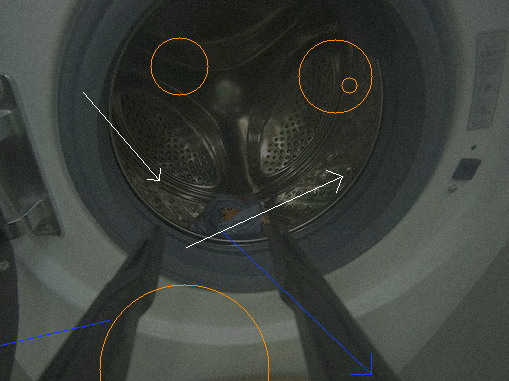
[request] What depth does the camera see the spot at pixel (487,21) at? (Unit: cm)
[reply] 19.2
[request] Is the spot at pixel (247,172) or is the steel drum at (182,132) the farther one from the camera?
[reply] spot at pixel (247,172)
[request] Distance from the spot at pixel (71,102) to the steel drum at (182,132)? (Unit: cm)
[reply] 35.5
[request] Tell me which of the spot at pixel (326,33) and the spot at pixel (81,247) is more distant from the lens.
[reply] spot at pixel (326,33)
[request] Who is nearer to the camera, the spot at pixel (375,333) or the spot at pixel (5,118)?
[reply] spot at pixel (5,118)
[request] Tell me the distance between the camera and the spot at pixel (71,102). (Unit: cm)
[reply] 16.0
